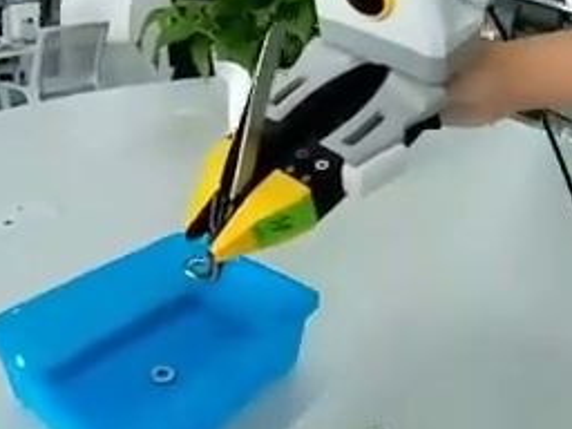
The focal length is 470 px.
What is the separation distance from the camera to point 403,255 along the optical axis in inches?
18.15

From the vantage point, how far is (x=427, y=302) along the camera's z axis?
0.39 meters

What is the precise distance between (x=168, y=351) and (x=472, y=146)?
91.4 centimetres

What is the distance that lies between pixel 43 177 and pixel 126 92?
0.63 meters

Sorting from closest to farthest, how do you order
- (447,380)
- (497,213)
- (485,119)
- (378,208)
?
1. (485,119)
2. (447,380)
3. (378,208)
4. (497,213)

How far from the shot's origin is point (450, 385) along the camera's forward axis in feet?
0.96

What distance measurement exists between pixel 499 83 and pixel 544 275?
1.001 feet

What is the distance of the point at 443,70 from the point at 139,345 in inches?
9.62

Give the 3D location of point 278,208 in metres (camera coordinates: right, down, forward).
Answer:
(-0.003, -0.002, 0.197)

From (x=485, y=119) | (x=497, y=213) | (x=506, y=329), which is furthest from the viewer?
(x=497, y=213)

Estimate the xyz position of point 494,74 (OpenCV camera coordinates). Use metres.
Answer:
(0.117, -0.083, 0.243)

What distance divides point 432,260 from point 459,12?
0.31 m

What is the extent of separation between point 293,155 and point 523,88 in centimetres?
15.0

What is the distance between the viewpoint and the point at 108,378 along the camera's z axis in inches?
10.26

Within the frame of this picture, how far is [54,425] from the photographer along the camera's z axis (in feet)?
0.63

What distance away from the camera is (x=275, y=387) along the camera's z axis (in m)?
0.28

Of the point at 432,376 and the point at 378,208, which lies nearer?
the point at 432,376

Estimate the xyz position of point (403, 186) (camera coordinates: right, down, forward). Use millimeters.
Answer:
(166, -43, 659)

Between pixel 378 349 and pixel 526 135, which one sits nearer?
pixel 378 349

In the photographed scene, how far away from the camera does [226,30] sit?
65.5 centimetres

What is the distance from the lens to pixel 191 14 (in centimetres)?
66.9

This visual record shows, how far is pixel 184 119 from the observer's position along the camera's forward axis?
0.88 metres

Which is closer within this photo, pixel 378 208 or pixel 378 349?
pixel 378 349
